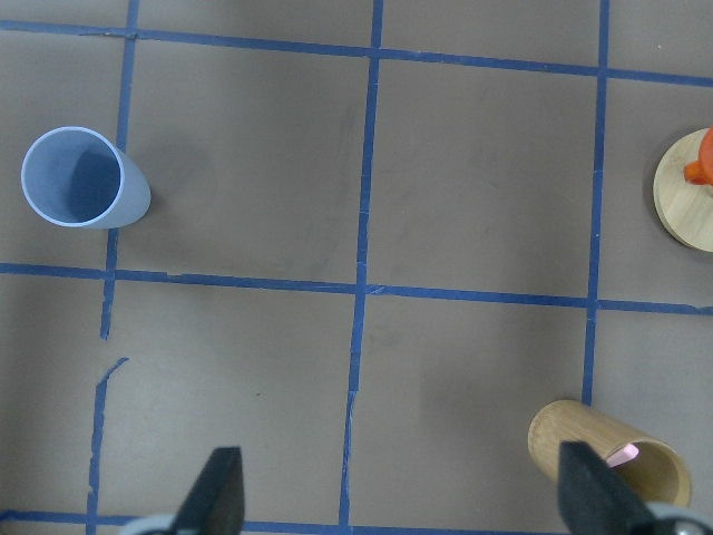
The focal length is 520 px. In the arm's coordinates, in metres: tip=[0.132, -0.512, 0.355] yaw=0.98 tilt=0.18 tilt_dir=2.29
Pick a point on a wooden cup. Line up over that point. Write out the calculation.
Wooden cup: at (657, 474)
Where the gripper would land: (357, 353)
Error right in the picture ≈ 0.248 m
Error up in the picture ≈ -0.099 m
Picture right, in the arm's axes = (cos(yaw), sin(yaw)) = (cos(0.98), sin(0.98)) = (0.557, 0.830)
Picture up, in the arm's axes = (-sin(yaw), cos(yaw)) = (-0.830, 0.557)
Move = error right · picture right + error up · picture up = 0.248 · (0.557, 0.830) + (-0.099) · (-0.830, 0.557) = (0.220, 0.151) m
Goal = tip + move = (0.132, -0.512) + (0.220, 0.151) = (0.352, -0.361) m
Length of the move = √(0.220² + 0.151²) = 0.267 m
Lined up already (within 0.02 m)? 0.267 ≥ 0.02, so no
